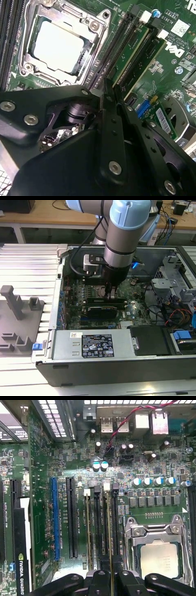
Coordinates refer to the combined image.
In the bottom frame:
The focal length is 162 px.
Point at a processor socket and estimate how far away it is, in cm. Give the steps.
Location: (159, 557)
Opposite edges: (140, 559), (178, 558)
Span in pixels = sqrt((178 - 140)**2 + (559 - 558)**2) = 38 px
True span ~ 4.4 cm
Depth = focal length * true span / span in pixels = 162 * 4.4 / 38 = 18.8 cm
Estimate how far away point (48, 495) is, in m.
0.157
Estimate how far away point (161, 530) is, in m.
0.187
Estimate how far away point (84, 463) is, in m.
0.189
